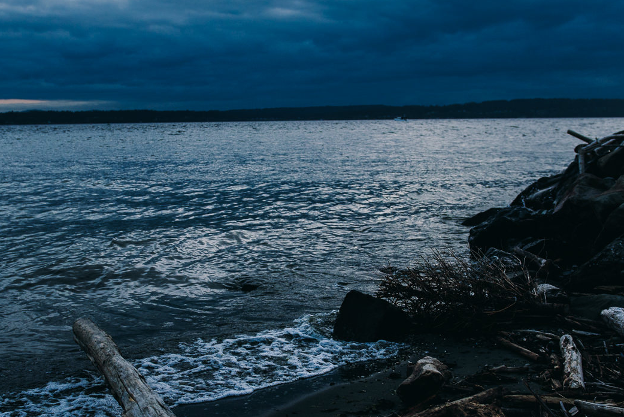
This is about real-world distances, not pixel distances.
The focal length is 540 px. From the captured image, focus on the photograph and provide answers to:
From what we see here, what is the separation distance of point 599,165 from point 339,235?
6.99 metres

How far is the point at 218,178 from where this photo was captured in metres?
33.2

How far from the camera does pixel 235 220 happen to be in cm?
1871

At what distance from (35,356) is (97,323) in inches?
56.9

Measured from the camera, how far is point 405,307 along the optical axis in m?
8.35

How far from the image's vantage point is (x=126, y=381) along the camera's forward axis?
16.8ft

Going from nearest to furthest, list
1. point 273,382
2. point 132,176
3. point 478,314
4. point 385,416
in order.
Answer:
point 385,416, point 273,382, point 478,314, point 132,176

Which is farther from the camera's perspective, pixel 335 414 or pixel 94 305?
pixel 94 305

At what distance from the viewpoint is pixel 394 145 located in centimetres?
6855

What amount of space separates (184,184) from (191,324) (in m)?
22.0

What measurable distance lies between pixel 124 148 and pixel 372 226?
58.9 metres

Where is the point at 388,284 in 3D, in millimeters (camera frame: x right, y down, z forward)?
(1174, 1188, 8350)

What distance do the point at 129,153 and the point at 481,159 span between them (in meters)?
36.2

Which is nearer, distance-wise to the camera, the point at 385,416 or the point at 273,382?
the point at 385,416

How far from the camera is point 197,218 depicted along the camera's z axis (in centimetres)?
1926

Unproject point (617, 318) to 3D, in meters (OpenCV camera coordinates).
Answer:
(3.55, 1.30, 6.47)

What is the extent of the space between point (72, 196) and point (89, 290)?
16193 mm

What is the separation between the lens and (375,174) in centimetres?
3466

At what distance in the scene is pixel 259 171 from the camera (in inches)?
1479

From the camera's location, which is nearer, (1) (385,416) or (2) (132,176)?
(1) (385,416)

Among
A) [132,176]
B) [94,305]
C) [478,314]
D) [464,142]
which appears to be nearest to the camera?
[478,314]

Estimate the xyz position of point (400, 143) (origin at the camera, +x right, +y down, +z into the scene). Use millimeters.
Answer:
(11758, -8594, 74708)

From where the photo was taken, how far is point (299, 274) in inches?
470
